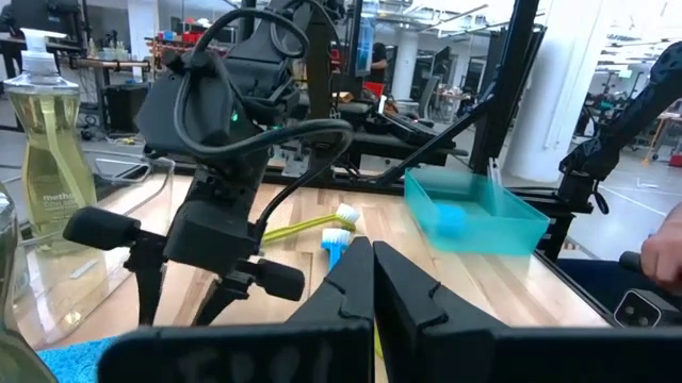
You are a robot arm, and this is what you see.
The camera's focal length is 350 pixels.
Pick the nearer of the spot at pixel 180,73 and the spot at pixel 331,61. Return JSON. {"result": "spot at pixel 180,73"}
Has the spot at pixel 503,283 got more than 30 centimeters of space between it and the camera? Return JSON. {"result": true}
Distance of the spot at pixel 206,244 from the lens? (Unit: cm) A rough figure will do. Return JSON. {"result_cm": 24}
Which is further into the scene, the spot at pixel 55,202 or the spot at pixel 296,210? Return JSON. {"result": "spot at pixel 296,210"}
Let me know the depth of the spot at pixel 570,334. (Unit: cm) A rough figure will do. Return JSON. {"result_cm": 4}
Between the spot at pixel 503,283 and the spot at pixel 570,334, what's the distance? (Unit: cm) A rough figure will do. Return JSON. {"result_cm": 49}
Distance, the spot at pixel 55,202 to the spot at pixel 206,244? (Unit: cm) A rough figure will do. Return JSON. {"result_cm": 23}
